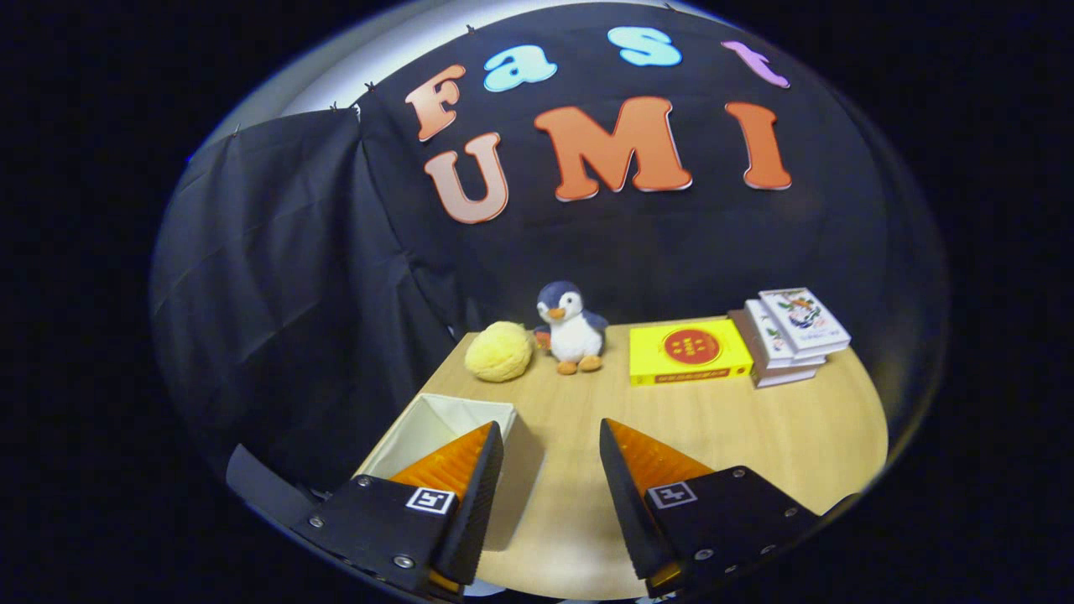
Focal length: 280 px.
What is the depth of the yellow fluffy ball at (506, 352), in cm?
63.6
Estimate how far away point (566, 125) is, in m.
0.540
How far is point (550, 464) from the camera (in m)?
0.384
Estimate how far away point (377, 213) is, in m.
0.876
